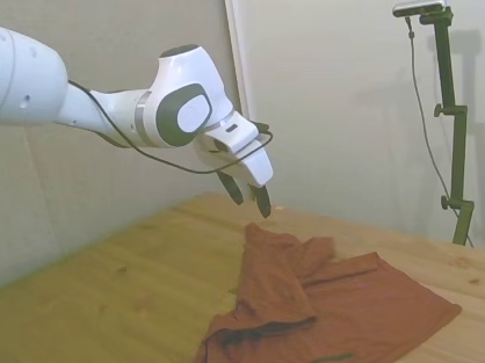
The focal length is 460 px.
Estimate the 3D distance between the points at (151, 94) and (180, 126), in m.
0.067
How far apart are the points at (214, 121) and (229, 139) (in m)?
0.043
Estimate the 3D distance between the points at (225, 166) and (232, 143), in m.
0.109
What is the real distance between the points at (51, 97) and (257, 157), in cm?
34.0
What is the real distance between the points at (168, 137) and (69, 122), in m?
0.144
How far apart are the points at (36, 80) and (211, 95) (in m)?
0.294
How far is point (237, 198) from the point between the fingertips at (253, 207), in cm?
4.2
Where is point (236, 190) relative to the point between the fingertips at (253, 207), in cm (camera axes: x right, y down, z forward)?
-3.6, -3.1, 1.5
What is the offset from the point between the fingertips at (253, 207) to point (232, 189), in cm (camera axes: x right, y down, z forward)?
-4.2, -3.4, 0.9
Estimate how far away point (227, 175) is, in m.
0.903
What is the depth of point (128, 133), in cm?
71.0
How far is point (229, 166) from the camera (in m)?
0.829
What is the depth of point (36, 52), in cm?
50.4
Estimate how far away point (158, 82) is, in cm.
69.6
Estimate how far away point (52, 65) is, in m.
0.518
